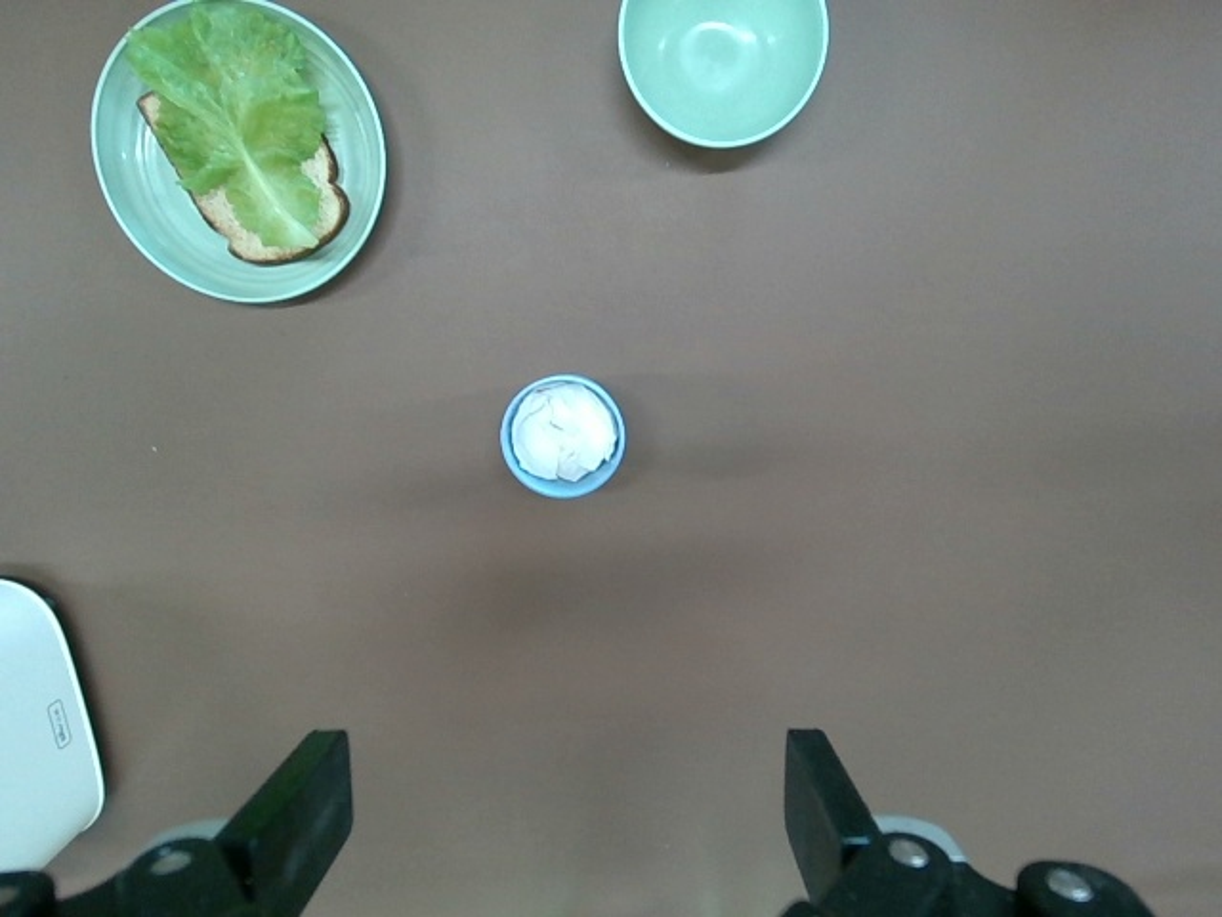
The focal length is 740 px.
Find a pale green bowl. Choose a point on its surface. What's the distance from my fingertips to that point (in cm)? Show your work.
Where the fingertips would meet: at (570, 746), depth ~ 16.4 cm
Pale green bowl: at (722, 71), depth ~ 50.7 cm
Forward = object depth - fingertip depth = 50.7 - 16.4 = 34.3 cm
Right of the fingertips ~ 8.3 cm
Down from the fingertips ~ -33.5 cm
Straight-line distance = sqrt(forward**2 + right**2 + down**2) = sqrt(34.3**2 + 8.3**2 + (-33.5)**2) = 48.7 cm
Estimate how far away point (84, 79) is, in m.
0.517
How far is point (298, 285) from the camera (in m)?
0.532
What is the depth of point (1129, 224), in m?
0.549
